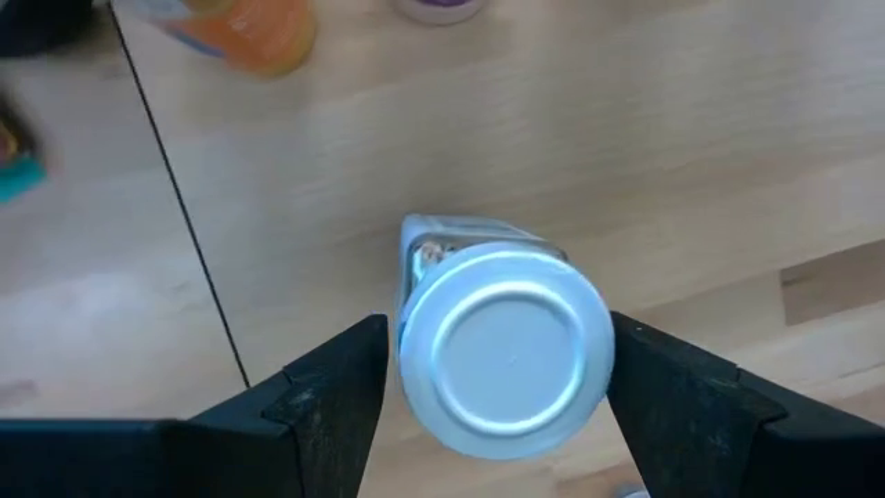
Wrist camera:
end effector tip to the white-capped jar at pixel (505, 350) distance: 2 cm.
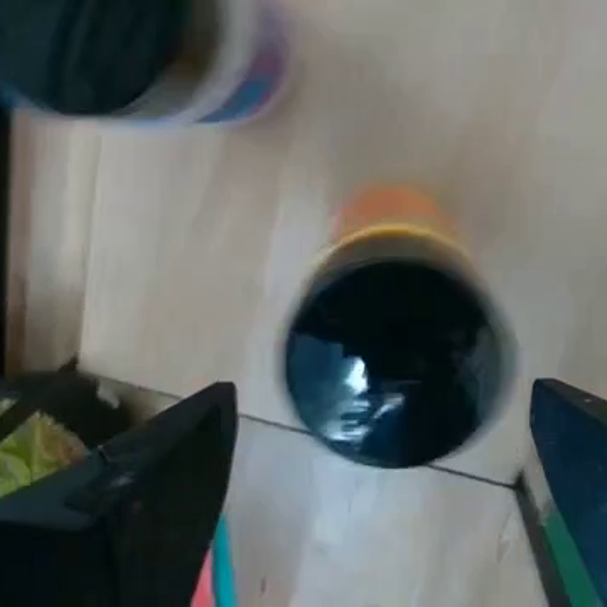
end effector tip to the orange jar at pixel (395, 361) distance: 1 cm.
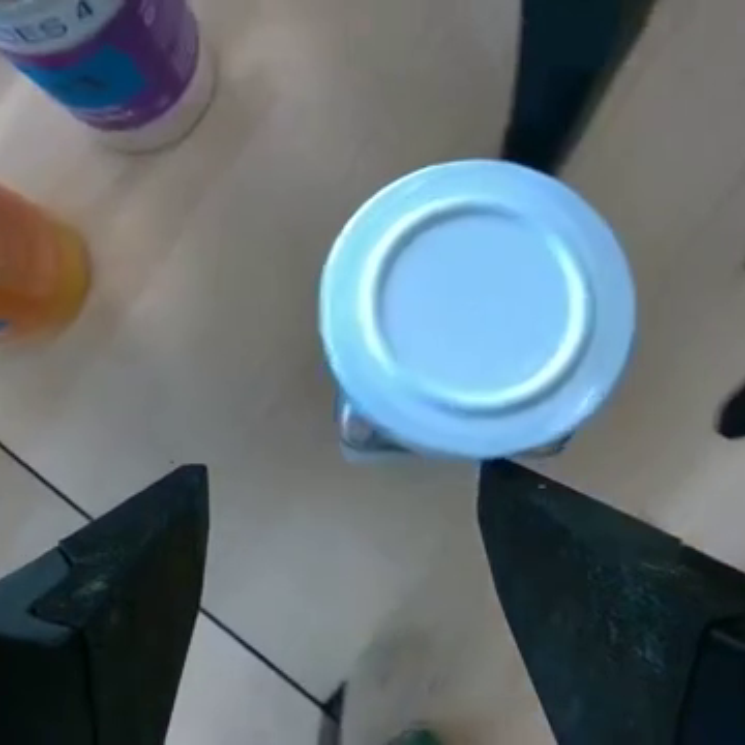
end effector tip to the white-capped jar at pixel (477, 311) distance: 4 cm.
